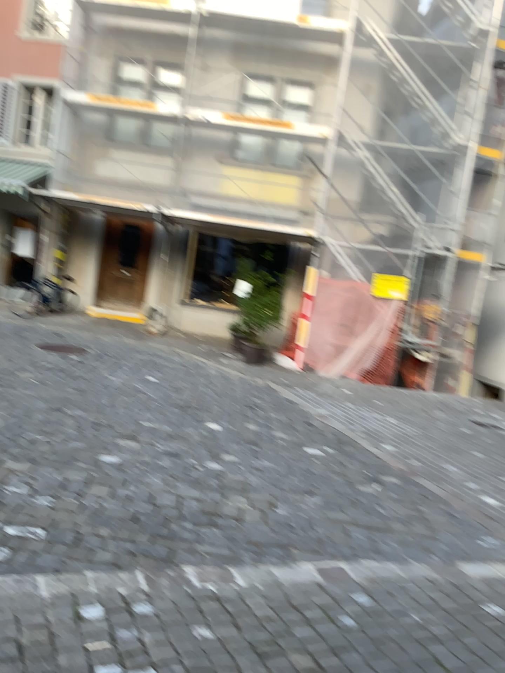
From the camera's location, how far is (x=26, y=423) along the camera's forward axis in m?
4.56

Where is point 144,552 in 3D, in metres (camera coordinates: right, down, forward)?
(-0.55, 1.15, 2.88)

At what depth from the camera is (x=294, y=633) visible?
7.89 feet

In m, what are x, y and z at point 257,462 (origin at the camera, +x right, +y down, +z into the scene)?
(0.05, 1.12, 4.67)

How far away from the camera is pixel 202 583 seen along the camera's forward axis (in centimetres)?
267

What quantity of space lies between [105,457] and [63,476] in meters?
0.48

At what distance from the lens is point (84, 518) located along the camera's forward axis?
313 centimetres

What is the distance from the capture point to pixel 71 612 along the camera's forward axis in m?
2.28

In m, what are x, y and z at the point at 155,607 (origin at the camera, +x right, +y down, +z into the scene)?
(-0.42, 1.20, 2.41)

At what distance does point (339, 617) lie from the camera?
8.50 ft

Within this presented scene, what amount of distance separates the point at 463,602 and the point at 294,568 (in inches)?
35.0

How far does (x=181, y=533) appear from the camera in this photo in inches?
124

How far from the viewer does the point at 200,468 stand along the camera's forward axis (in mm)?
4293

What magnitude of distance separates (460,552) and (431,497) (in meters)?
1.00

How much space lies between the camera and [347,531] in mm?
3615
